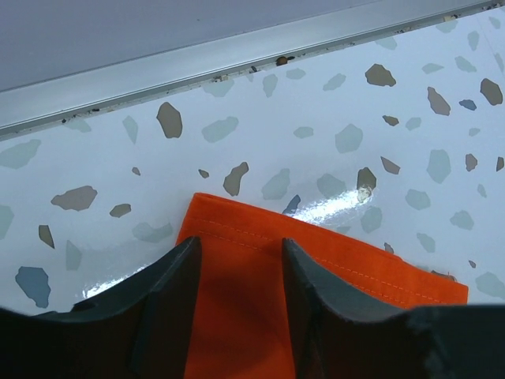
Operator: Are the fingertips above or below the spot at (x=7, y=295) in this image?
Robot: above
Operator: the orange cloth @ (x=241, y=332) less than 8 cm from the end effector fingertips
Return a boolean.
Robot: true
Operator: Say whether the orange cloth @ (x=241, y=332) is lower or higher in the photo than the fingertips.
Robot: lower
